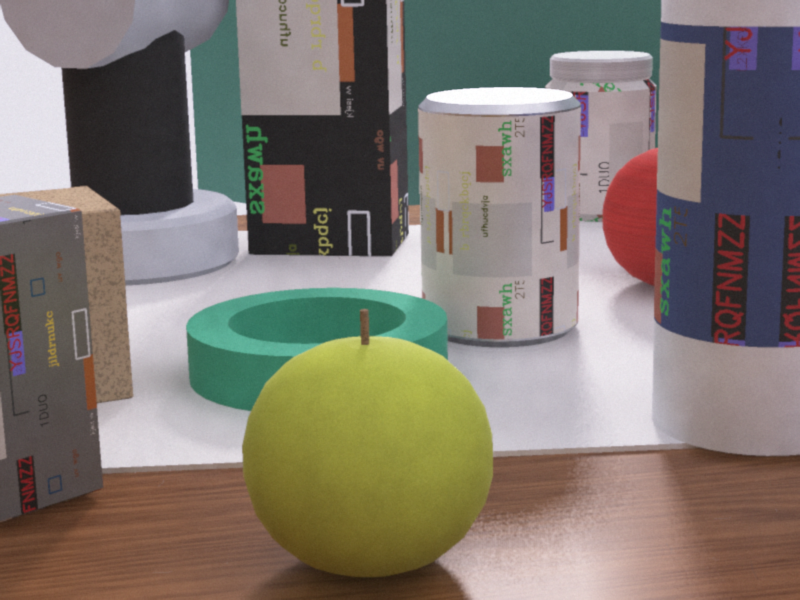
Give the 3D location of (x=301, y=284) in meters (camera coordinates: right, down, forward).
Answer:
(-0.053, -0.008, 0.767)

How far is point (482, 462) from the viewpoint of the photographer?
404 millimetres

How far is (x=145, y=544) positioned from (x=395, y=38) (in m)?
0.448

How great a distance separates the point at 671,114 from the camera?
0.499 meters

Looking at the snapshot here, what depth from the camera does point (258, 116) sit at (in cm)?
82.0

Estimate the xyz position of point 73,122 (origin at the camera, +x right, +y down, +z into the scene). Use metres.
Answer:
(-0.181, -0.098, 0.784)

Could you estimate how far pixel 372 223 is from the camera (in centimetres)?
82.5

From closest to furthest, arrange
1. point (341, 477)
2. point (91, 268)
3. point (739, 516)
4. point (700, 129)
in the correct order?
point (341, 477)
point (739, 516)
point (700, 129)
point (91, 268)

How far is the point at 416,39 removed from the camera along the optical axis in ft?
17.449

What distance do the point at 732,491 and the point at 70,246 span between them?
9.24 inches

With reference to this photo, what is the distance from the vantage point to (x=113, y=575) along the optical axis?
0.425 metres

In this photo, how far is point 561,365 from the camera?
61.4cm

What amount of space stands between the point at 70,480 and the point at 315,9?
1.309 feet

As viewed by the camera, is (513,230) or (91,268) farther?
(513,230)

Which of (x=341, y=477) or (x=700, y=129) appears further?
(x=700, y=129)

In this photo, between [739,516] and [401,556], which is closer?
[401,556]

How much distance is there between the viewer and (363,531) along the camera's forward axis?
1.277 feet

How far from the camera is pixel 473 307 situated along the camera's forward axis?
636 millimetres

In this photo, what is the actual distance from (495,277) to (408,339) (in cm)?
7.5

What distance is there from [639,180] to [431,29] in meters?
4.642

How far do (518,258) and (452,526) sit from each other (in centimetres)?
24.5

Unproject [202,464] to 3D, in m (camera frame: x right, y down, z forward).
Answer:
(-0.071, 0.059, 0.508)

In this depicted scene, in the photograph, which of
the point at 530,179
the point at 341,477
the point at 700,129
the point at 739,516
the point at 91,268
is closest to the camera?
the point at 341,477
